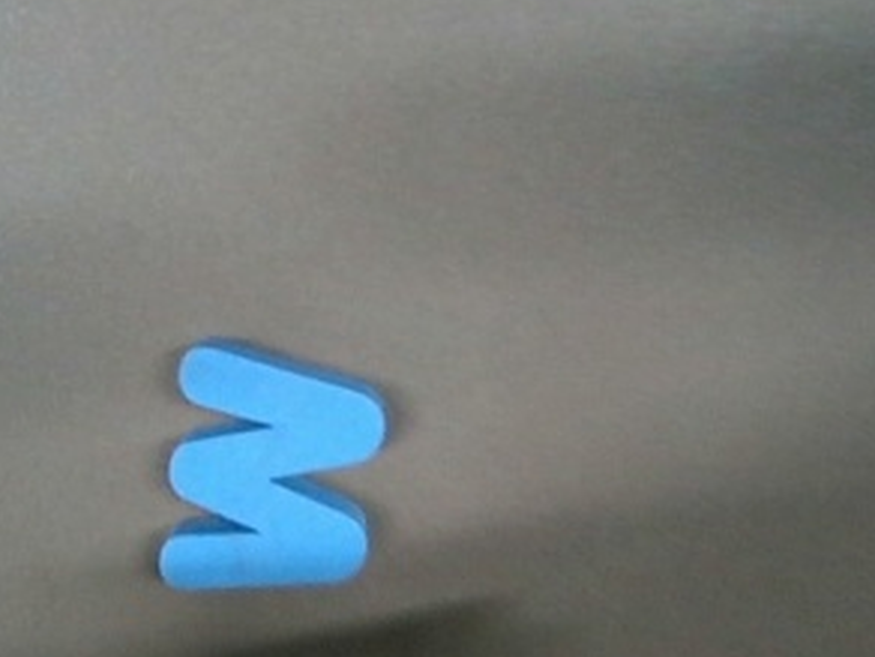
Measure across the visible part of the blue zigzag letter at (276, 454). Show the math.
Actual size ≈ 3.6 cm
Edges: (261, 586), (287, 362)
Apparent size = √((287 − 261)² + (586 − 362)²) = 226 px
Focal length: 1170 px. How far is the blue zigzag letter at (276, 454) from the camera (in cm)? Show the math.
Depth = focal length × actual size ÷ apparent size = 1170 × 3.6 ÷ 226 = 18.6 cm
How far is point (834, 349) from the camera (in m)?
0.183
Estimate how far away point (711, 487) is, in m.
0.186
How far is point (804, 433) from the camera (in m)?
0.185
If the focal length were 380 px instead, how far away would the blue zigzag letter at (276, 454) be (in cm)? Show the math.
Depth = focal length × actual size ÷ apparent size = 380 × 3.6 ÷ 226 = 6.1 cm
